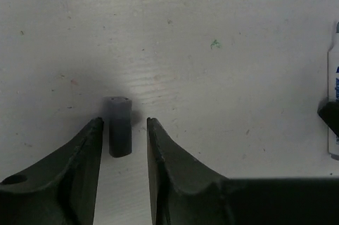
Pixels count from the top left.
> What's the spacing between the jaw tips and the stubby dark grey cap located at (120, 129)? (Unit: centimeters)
Approx. 0.5 cm
